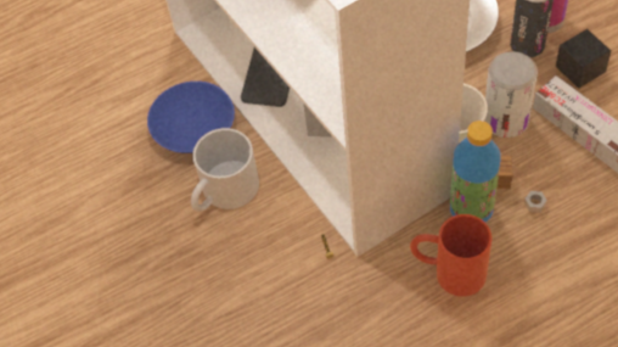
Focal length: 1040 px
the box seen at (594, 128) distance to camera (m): 1.47
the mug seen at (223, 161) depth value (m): 1.52
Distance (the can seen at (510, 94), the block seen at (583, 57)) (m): 0.17
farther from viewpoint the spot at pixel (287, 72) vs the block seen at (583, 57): block seen at (583, 57)
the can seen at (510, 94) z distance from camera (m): 1.43
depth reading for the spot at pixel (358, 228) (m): 1.37
